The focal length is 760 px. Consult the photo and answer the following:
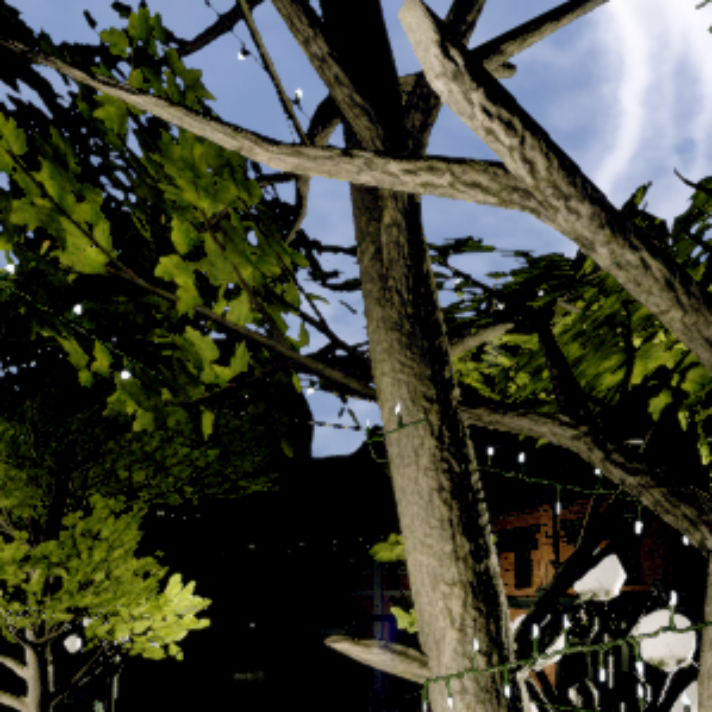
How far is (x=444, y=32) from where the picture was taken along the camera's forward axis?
1.54 metres

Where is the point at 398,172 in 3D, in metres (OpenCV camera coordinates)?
(0.13, -0.46, 2.09)

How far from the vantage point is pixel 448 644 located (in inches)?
96.7

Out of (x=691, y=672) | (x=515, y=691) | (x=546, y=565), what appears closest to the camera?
(x=515, y=691)

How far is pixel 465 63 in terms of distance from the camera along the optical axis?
5.11 ft

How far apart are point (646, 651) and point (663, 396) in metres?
1.07

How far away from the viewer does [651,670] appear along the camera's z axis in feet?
65.3

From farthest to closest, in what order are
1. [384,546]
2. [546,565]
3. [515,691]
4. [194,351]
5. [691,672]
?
[384,546] → [546,565] → [194,351] → [691,672] → [515,691]

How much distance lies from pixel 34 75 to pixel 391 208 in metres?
3.79

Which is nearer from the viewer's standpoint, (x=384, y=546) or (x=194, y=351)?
(x=194, y=351)

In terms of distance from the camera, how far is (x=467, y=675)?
239 cm

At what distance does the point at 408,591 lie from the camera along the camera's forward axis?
2851 centimetres

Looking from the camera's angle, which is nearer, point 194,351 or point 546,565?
point 194,351

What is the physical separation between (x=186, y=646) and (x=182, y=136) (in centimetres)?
2993

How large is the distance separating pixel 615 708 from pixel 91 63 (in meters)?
4.85

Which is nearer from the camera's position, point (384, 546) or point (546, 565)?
point (546, 565)

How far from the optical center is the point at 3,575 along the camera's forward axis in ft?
32.4

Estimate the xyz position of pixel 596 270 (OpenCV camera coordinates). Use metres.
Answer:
(1.48, -0.49, 4.59)

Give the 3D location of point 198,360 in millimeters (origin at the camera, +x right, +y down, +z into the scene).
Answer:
(-678, 54, 3579)

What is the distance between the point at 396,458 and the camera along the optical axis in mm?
2842

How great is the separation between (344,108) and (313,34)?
0.24 m

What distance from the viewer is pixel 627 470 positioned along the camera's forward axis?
7.82ft

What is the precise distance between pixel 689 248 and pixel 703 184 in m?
0.80
